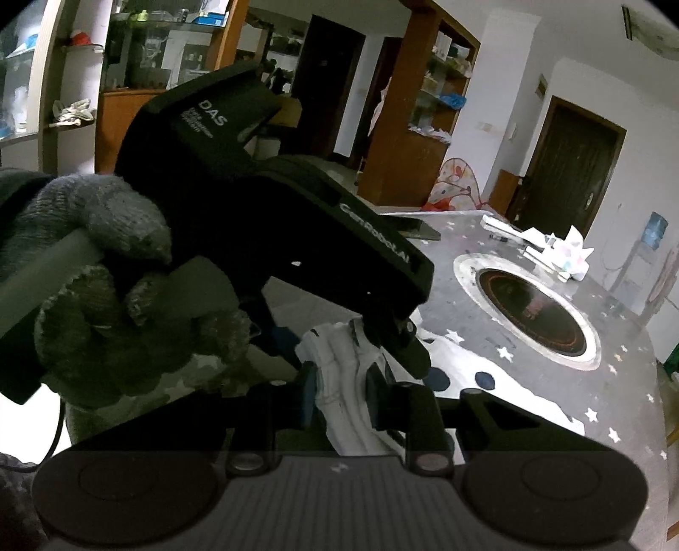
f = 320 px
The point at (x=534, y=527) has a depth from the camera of 3 centimeters.
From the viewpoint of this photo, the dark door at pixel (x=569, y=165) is 286 centimeters away.
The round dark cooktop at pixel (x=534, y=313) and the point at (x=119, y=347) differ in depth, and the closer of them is the point at (x=119, y=347).
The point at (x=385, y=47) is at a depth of 325 centimeters.
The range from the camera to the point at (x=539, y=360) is 33 centimeters.
